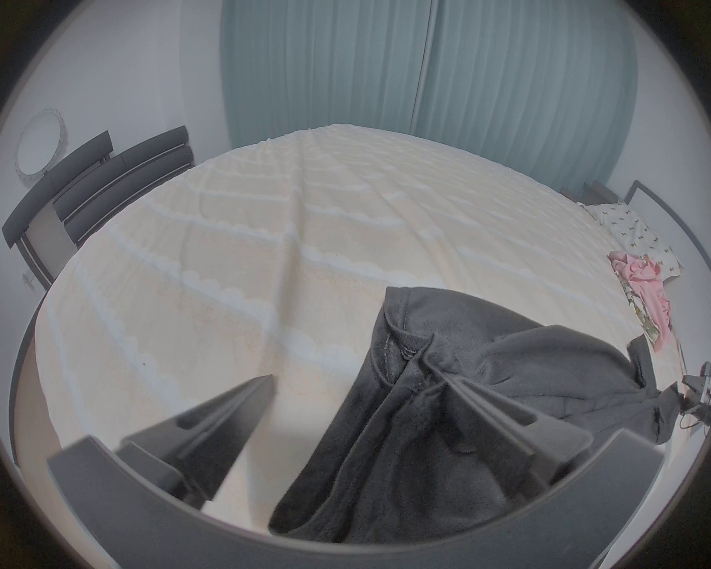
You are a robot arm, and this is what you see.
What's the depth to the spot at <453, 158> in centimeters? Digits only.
56.0
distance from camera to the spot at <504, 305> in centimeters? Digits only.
14.6
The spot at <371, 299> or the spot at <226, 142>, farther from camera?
spot at <226, 142>
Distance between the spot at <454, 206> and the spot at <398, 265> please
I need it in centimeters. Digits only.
18.3
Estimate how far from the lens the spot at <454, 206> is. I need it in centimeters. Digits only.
26.4
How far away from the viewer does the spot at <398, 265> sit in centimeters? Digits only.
16.6
